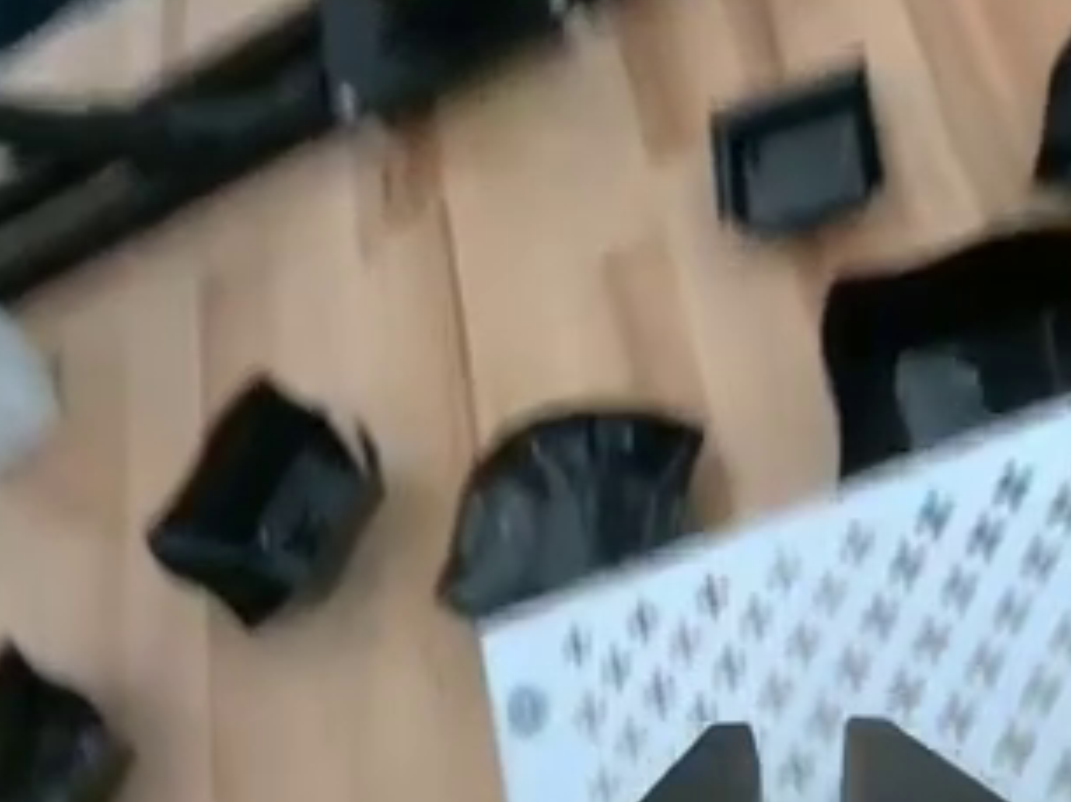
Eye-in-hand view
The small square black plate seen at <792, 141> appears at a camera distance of 42.1 cm.
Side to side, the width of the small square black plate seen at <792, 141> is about 5.9 cm.
